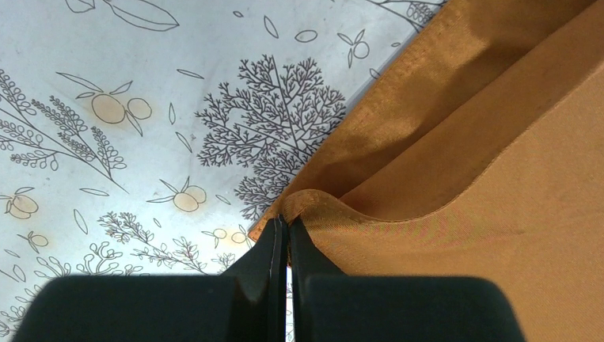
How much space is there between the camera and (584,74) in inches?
4.77

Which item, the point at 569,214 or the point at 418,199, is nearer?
the point at 418,199

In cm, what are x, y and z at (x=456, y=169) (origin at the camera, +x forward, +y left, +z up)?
(14.0, -6.3, 0.1)

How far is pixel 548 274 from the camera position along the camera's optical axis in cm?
19.3

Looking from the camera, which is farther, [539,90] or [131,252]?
[131,252]

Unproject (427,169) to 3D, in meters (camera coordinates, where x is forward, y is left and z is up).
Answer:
(0.141, -0.052, 0.000)

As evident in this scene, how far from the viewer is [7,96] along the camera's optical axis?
0.114 metres

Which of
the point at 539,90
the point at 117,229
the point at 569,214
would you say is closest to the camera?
the point at 539,90

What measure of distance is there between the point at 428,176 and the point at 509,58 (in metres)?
0.052

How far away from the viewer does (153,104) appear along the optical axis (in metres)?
0.122

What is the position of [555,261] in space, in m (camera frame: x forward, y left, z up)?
(0.188, -0.139, -0.050)

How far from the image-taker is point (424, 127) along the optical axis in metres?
0.136

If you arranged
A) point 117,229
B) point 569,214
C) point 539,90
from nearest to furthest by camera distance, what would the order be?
1. point 539,90
2. point 117,229
3. point 569,214

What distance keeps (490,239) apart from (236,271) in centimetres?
14.1

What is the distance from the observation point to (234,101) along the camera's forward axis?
4.89 inches

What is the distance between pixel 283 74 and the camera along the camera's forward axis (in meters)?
0.121

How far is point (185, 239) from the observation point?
0.156 meters

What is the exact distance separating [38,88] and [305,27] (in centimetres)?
9.4

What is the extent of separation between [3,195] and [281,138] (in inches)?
4.55

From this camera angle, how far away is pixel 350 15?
0.114 metres

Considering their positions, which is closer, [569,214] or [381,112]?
[381,112]

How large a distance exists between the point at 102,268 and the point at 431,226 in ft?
0.520

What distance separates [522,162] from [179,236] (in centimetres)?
15.6
